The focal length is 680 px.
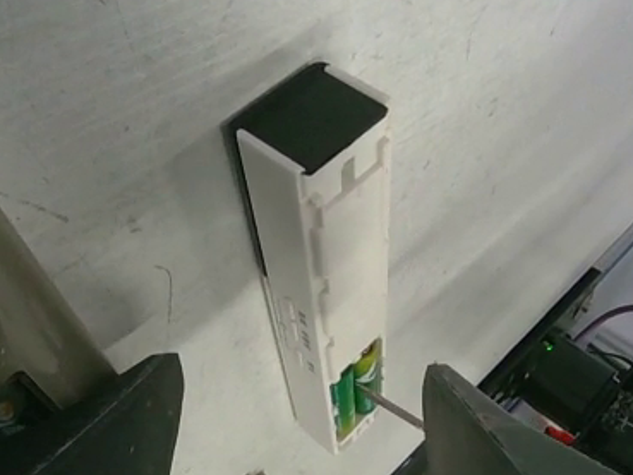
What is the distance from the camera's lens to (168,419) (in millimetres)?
139

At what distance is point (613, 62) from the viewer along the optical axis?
31.2cm

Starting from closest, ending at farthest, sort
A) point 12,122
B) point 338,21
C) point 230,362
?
1. point 12,122
2. point 338,21
3. point 230,362

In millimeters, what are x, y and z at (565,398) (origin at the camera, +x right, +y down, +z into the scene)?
(189, 122, 501)

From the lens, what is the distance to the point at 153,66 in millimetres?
122

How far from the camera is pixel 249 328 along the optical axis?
0.19 meters

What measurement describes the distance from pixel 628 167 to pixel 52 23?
435 millimetres

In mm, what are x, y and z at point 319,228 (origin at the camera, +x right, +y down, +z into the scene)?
(1, -2, 148)

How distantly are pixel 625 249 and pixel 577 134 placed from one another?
1.118 feet

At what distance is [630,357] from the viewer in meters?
0.81

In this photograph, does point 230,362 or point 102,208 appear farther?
point 230,362

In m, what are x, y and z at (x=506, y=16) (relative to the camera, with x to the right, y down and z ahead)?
(0.058, -0.068, 0.212)

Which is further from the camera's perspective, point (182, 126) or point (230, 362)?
point (230, 362)

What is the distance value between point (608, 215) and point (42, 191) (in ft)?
1.50

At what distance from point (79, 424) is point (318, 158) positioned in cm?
6.7

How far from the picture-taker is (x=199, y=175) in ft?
0.48

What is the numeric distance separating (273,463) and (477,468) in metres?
0.18

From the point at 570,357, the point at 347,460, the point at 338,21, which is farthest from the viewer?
the point at 570,357

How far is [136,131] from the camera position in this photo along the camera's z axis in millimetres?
126

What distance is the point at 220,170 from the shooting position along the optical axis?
0.15 meters

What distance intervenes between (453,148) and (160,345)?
123 millimetres

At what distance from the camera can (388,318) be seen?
0.27 metres

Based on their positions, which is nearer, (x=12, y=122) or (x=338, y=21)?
(x=12, y=122)
